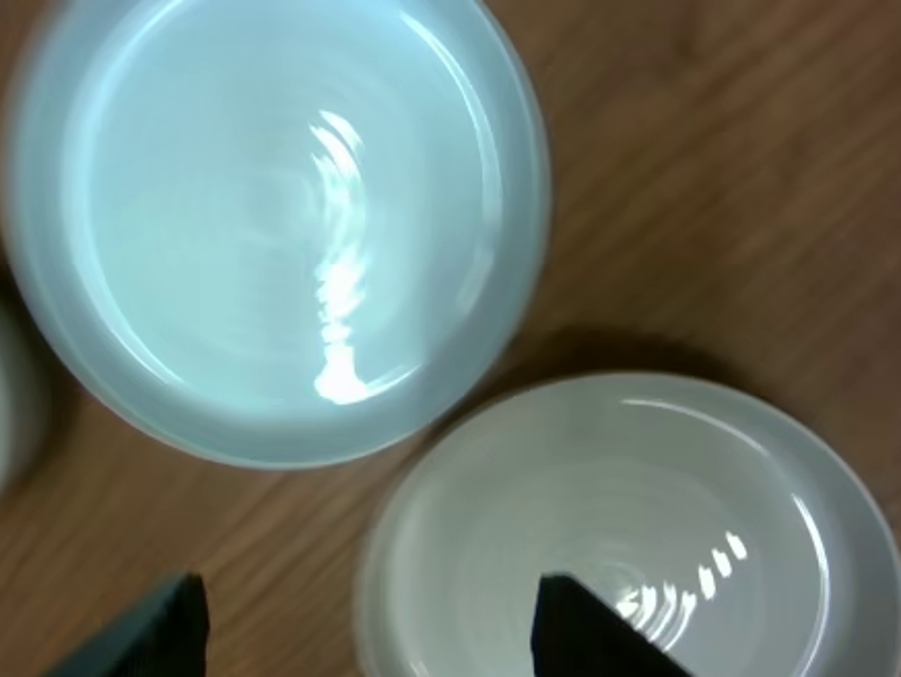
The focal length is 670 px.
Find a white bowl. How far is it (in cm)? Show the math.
Pixel: (633, 481)
Edges: (365, 558), (897, 558)
Apparent size = 897 - 365 = 532 px
True size ≈ 19.3 cm
Depth = focal length · true size / apparent size = 670 · 19.3 / 532 = 24.3 cm
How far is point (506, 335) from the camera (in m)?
0.25
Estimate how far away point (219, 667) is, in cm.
29.8
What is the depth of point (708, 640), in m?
0.26
